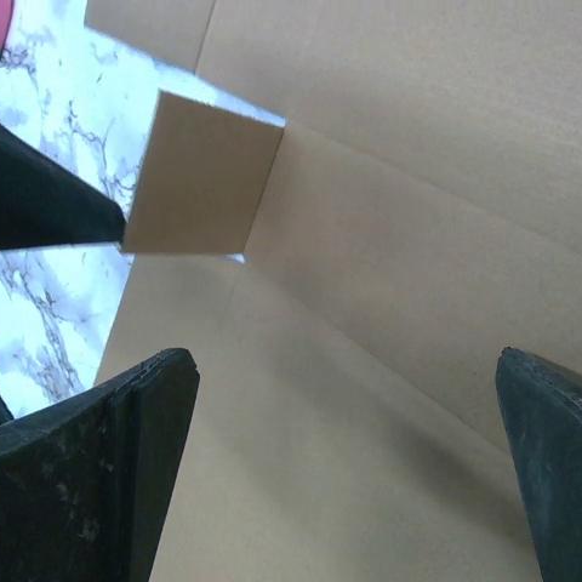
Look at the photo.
The side of the gripper that the cardboard at (574, 183) is on is the right.
To be level with the cardboard at (574, 183), the gripper must still advance 3.3 centimeters.
